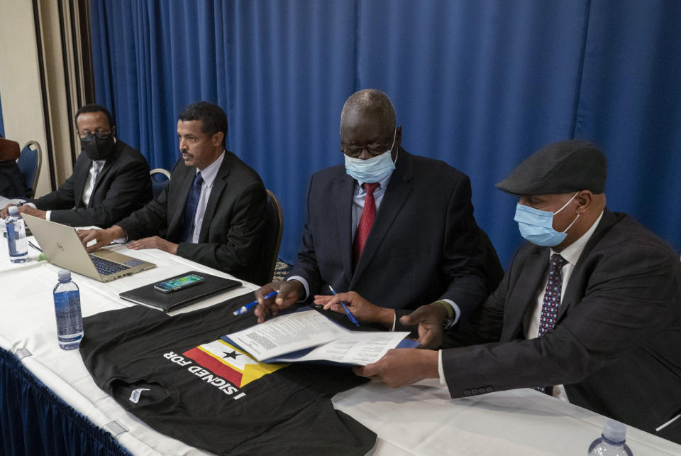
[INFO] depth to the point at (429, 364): 149.0 cm
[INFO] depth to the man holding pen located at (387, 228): 207.9 cm
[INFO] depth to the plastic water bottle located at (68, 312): 163.3 cm
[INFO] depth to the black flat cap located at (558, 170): 154.0 cm
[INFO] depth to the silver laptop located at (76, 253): 212.6 cm
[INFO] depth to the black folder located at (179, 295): 193.5 cm
